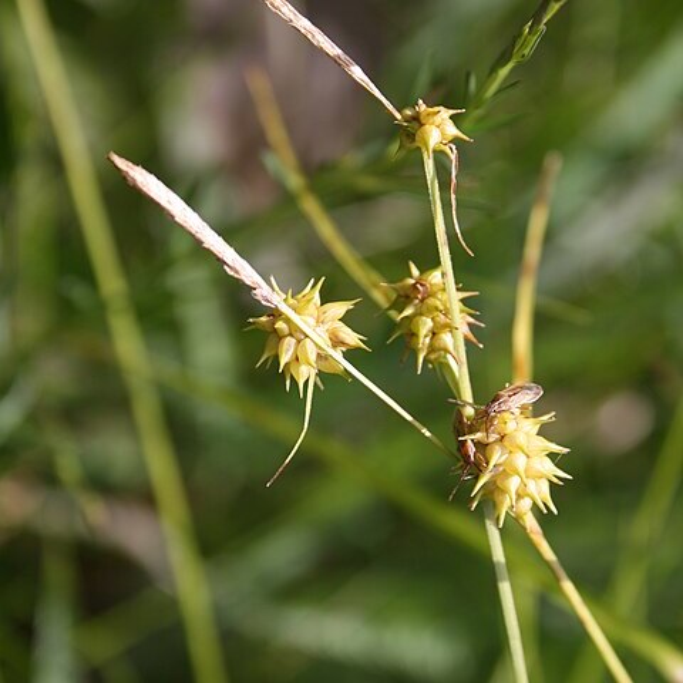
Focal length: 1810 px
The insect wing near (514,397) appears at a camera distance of 15.7 centimeters.
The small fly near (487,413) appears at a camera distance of 15.7 centimeters.
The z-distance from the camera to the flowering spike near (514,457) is 15.5 centimeters.
